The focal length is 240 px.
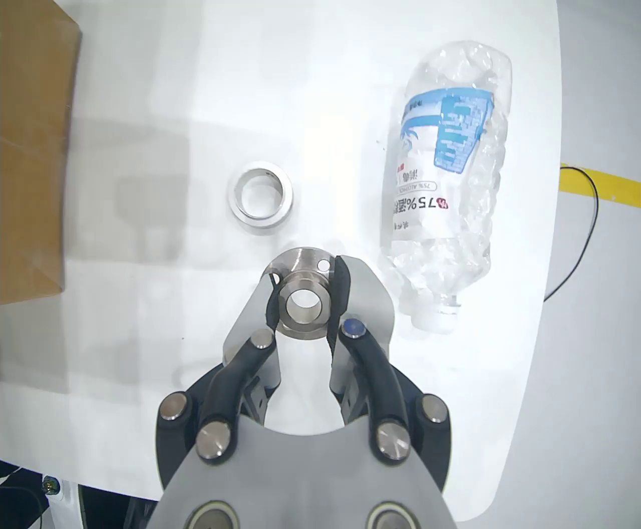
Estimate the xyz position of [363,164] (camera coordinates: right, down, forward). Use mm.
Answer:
(39, -80, 192)

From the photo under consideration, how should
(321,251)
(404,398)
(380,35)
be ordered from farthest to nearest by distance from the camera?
(380,35) > (321,251) > (404,398)

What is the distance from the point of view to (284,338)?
0.669 ft

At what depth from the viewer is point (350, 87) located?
18.7 centimetres

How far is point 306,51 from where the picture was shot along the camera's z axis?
7.30 inches

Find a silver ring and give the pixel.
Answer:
(260,194)

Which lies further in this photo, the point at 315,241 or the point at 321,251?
the point at 315,241

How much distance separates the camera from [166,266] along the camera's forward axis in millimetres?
199

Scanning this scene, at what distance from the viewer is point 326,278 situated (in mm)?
121

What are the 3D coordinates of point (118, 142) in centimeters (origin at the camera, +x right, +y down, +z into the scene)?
(-16.3, -10.2, 19.1)

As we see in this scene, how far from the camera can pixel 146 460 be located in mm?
212

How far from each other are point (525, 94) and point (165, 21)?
0.310 meters

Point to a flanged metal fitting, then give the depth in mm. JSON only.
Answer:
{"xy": [300, 265], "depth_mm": 125}

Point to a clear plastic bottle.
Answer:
(446, 191)

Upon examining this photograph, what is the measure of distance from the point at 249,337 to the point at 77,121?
25.3cm

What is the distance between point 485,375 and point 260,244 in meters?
0.222

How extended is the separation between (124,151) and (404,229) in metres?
0.230

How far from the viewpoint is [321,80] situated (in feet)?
0.614

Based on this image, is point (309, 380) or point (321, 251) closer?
point (321, 251)

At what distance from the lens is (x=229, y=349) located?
8.7 cm
